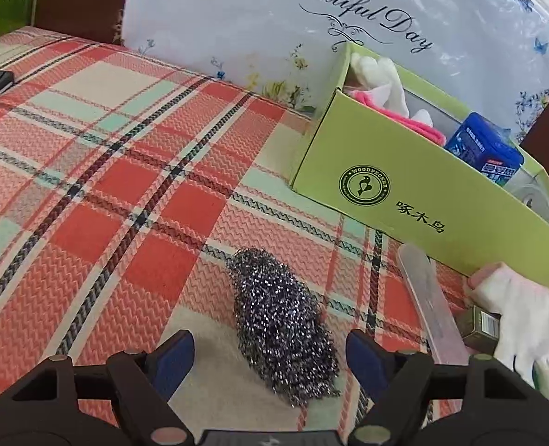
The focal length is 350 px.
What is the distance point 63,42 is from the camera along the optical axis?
1.050 feet

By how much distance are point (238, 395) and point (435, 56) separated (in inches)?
13.63

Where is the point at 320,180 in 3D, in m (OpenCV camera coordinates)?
(0.033, -0.031, 0.245)

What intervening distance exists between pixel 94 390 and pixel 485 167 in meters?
0.320

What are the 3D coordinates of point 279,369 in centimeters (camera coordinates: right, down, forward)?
(0.2, 6.3, 13.8)

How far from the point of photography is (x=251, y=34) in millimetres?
327

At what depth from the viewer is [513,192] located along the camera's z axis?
355 mm

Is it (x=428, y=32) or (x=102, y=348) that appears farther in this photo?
(x=428, y=32)

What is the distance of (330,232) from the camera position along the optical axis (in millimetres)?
243

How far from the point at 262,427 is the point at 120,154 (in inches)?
7.76

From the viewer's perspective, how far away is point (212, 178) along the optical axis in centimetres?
23.7

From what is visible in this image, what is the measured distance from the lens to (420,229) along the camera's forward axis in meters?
0.250

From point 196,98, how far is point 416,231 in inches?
8.97

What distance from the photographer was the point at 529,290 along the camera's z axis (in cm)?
22.2

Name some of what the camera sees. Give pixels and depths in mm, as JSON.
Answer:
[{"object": "steel wool scrubber", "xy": [284, 327], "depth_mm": 144}]

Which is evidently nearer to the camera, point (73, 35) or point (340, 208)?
point (340, 208)

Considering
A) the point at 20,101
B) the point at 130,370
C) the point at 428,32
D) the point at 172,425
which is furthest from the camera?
the point at 428,32

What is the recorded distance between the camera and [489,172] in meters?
0.270
